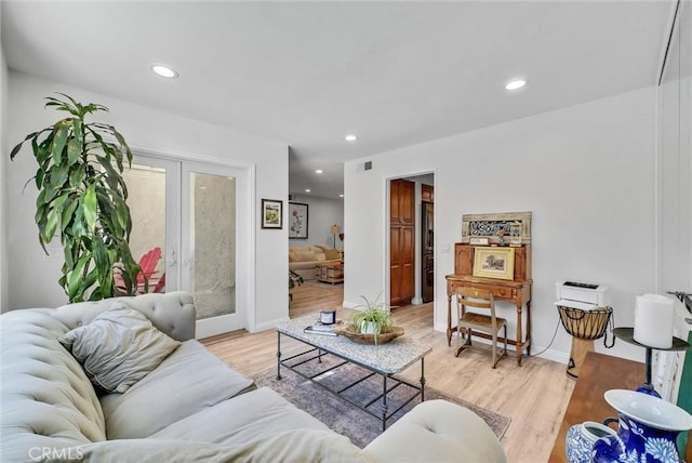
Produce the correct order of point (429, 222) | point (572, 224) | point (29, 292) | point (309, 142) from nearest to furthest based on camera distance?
point (29, 292) → point (572, 224) → point (309, 142) → point (429, 222)

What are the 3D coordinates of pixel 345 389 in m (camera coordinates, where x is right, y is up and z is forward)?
(0.00, -1.15, 2.12)

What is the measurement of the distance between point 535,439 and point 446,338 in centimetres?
173

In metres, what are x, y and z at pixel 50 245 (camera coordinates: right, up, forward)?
(-2.49, -0.11, 2.45)

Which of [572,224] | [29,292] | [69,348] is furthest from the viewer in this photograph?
[572,224]

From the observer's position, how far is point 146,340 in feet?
5.57

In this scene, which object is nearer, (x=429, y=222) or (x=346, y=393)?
(x=346, y=393)

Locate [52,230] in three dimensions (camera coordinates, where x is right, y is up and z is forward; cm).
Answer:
(-197, 0, 196)

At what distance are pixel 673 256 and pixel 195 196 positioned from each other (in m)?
4.30

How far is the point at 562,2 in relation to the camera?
1.58m

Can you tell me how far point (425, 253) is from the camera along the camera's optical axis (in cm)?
552

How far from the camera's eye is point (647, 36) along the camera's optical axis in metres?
1.84

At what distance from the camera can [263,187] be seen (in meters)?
3.87

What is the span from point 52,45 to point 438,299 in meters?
4.28

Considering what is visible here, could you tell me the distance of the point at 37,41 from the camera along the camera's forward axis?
194 centimetres

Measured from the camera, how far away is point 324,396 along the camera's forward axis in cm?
225

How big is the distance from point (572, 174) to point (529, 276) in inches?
42.8

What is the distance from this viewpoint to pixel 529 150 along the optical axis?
10.1 feet

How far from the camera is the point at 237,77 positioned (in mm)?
2346

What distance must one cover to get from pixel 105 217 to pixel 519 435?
3.19m

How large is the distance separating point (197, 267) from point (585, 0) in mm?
3962

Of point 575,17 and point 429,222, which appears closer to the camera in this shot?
point 575,17
